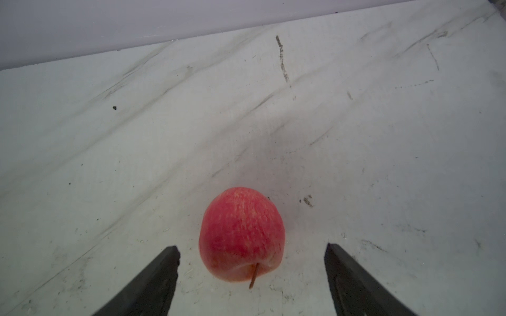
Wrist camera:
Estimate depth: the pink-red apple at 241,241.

It's roughly 104 millimeters from the lens.

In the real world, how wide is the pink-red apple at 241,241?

Best guess: 55 millimeters.

